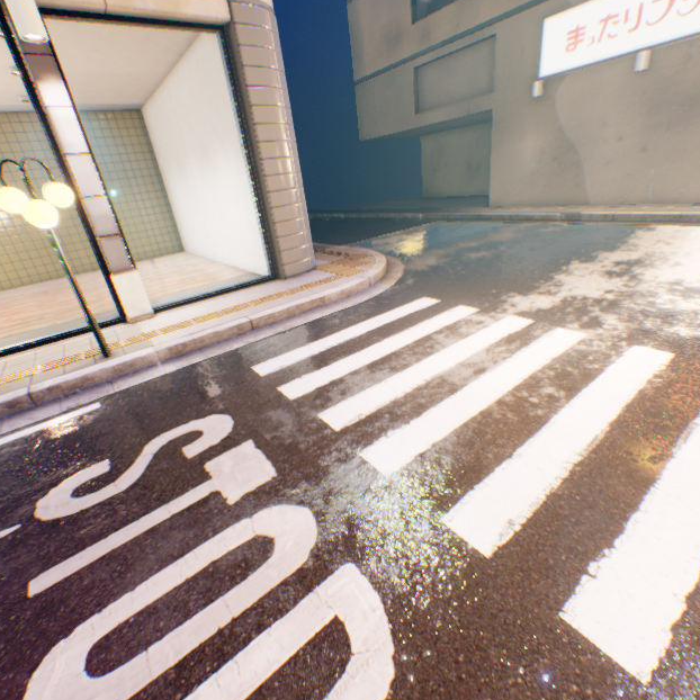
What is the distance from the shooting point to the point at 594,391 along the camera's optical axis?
3.26 m

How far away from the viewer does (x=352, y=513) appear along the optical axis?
2.39m

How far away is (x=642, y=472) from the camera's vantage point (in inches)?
95.2

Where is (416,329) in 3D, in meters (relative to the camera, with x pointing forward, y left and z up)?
(4.96, -0.92, 0.29)

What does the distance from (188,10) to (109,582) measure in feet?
23.9

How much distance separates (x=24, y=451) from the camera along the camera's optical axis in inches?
137

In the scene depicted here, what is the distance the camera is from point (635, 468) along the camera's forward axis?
245cm

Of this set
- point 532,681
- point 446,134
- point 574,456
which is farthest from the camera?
point 446,134

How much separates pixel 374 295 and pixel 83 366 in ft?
14.7

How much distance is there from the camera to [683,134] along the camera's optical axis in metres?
9.26

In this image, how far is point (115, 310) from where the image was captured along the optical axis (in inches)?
279

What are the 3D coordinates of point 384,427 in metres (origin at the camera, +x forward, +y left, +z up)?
(3.16, -0.30, -0.67)

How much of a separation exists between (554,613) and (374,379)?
8.05 feet

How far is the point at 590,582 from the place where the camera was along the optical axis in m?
1.86

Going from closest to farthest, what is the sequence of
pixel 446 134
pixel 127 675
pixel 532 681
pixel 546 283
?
pixel 532 681 → pixel 127 675 → pixel 546 283 → pixel 446 134

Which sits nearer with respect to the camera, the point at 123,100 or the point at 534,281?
the point at 534,281

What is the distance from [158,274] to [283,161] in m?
5.44

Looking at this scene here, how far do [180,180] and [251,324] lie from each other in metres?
7.78

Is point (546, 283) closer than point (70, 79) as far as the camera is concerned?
Yes

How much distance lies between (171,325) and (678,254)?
889cm

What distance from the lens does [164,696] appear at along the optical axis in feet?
5.38

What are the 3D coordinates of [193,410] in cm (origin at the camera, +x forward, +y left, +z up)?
(378, 165, -63)
